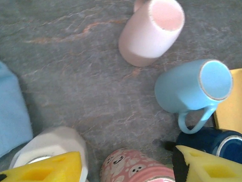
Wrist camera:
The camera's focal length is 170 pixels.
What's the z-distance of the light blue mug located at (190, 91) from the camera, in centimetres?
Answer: The depth is 22.3 cm.
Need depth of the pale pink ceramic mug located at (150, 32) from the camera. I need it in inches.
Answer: 8.4 in, roughly.
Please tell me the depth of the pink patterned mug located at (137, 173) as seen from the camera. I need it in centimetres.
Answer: That's 16.7 cm.
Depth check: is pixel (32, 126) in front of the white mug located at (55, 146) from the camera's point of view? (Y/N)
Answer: N
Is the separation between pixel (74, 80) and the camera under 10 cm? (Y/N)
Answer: N
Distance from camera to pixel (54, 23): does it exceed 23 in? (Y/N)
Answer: N
